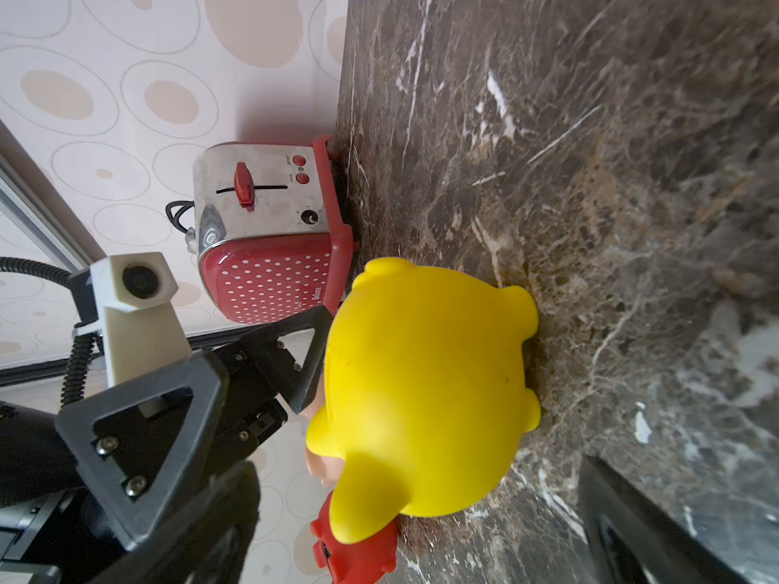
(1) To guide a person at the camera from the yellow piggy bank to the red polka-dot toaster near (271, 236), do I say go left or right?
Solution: left
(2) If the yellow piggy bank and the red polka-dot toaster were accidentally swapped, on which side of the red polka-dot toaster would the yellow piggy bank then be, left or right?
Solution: left
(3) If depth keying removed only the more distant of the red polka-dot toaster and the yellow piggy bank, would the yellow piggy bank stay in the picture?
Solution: yes
